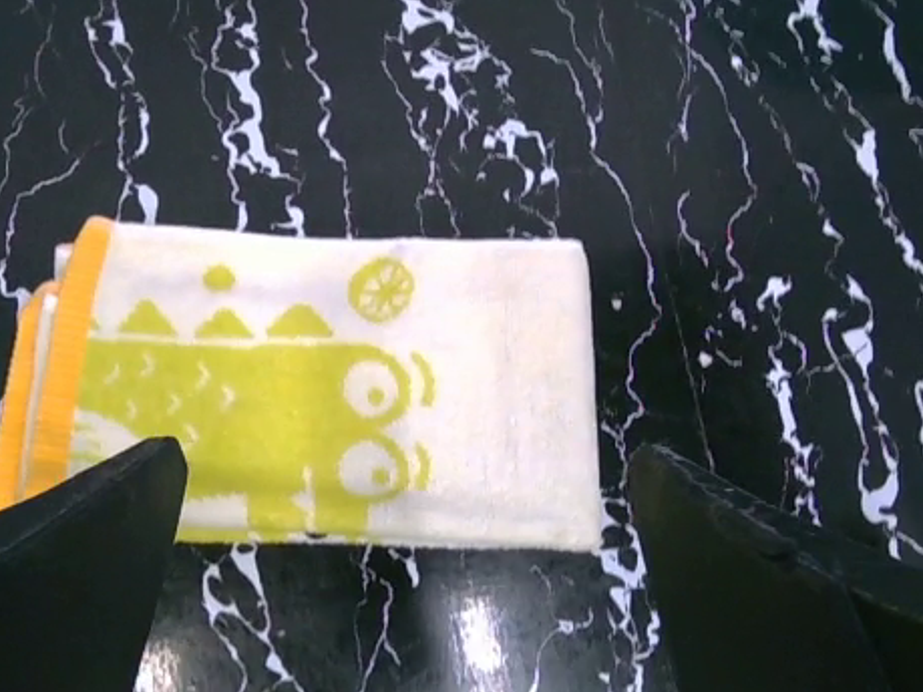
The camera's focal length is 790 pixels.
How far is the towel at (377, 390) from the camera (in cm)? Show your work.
Physical size: about 25.0 cm
Edges: (10, 374), (594, 400)
Size in the image = sqrt((594 - 10)^2 + (400 - 374)^2) = 585 px
Depth = focal length * physical size / size in the image = 790 * 25.0 / 585 = 33.8 cm
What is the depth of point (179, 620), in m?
0.32
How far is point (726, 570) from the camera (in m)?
0.11
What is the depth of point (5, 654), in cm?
8.6
